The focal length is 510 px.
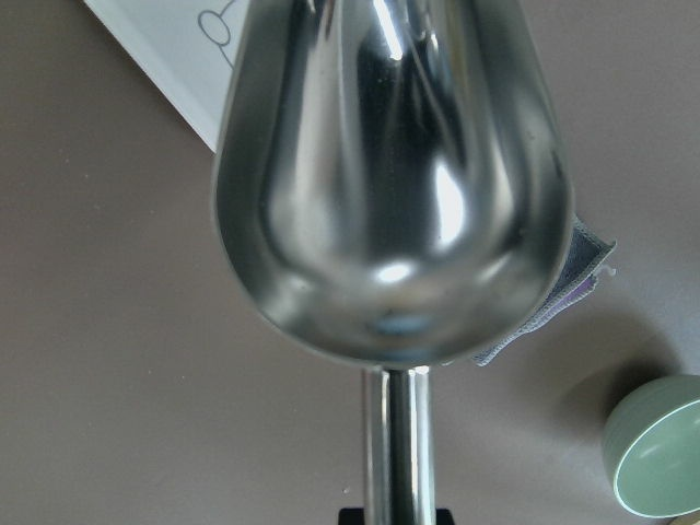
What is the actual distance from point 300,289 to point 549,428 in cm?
39.7

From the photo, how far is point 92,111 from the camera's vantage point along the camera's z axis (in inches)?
10.95

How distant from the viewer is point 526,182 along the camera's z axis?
0.13 m

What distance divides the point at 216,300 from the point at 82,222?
0.09m

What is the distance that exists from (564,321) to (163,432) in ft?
1.04

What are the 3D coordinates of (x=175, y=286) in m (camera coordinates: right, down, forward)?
(-0.114, 0.016, 0.329)

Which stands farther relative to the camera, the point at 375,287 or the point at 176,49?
the point at 176,49

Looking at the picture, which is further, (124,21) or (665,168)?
(665,168)

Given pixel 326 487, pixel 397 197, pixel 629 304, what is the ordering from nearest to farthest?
pixel 397 197, pixel 629 304, pixel 326 487

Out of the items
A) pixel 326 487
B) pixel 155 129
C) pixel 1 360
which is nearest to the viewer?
pixel 155 129

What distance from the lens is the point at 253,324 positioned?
350 millimetres

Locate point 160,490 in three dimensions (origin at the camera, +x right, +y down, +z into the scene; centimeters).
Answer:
(-15.3, 18.3, 40.3)

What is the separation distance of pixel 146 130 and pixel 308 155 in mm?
212

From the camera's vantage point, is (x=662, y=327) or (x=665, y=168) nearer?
(x=665, y=168)

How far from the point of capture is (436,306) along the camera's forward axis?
0.11 m

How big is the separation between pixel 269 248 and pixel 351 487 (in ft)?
1.22

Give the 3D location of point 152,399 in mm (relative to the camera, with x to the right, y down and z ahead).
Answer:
(-143, 100, 364)

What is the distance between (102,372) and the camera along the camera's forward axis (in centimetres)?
34.9

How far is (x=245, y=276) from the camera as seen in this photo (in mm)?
125

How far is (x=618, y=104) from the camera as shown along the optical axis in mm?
321

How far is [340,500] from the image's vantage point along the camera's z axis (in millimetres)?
437

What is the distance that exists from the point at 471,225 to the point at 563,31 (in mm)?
244

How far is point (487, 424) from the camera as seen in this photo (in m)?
0.42
